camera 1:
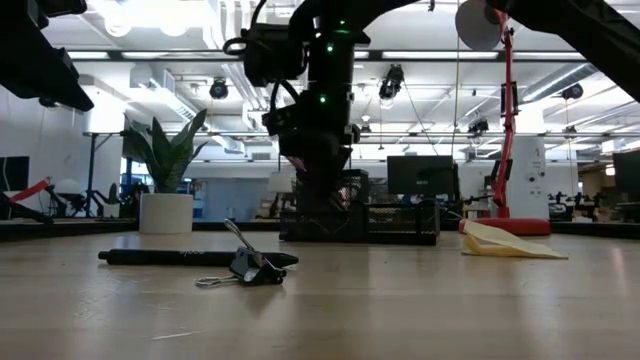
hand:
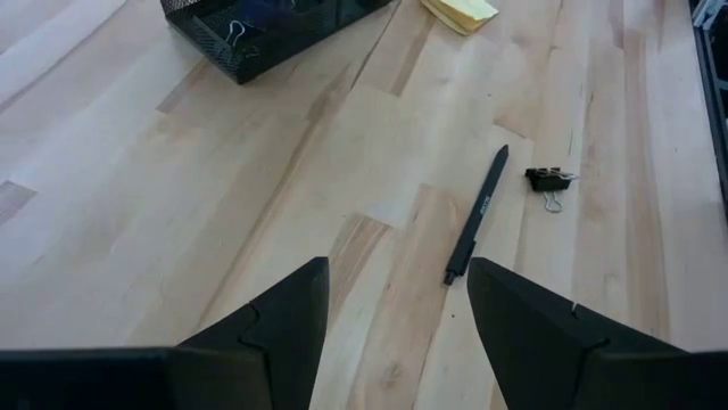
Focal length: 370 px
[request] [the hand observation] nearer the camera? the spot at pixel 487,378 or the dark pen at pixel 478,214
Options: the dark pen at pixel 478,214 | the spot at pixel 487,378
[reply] the spot at pixel 487,378
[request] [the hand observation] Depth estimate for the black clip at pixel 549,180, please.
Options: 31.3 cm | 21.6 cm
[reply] 31.3 cm
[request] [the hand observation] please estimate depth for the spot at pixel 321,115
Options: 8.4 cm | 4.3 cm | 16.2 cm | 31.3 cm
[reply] 31.3 cm
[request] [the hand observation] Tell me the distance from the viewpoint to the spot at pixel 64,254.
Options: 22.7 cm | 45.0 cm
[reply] 22.7 cm
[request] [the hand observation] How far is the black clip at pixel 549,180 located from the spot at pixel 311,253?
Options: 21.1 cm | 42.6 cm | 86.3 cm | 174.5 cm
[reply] 21.1 cm
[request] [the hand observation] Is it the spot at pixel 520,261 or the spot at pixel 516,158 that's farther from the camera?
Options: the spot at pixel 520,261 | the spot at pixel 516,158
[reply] the spot at pixel 516,158
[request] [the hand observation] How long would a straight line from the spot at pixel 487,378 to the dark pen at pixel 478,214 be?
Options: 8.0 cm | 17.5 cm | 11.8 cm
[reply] 11.8 cm
